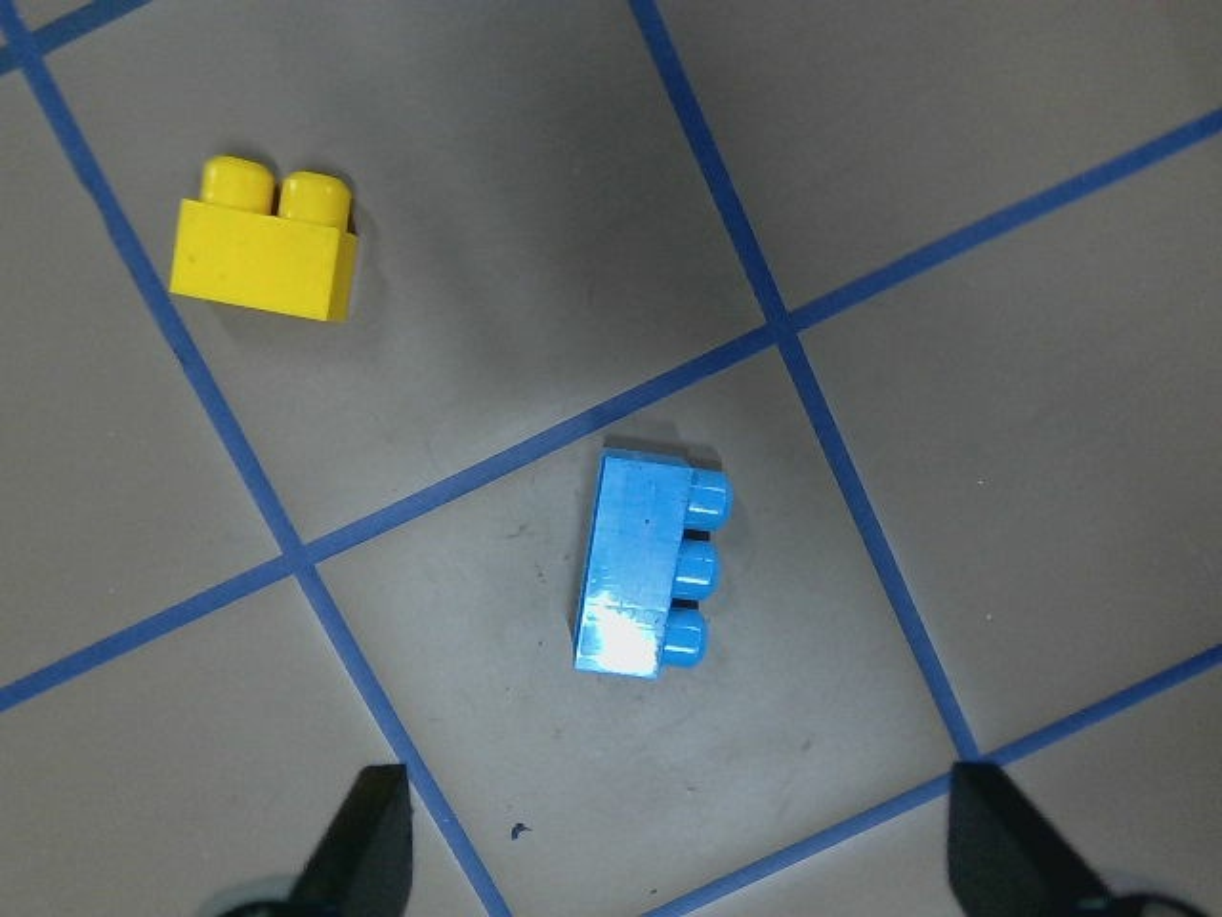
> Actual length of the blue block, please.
95 mm
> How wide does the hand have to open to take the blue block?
58 mm
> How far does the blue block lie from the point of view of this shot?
371 mm
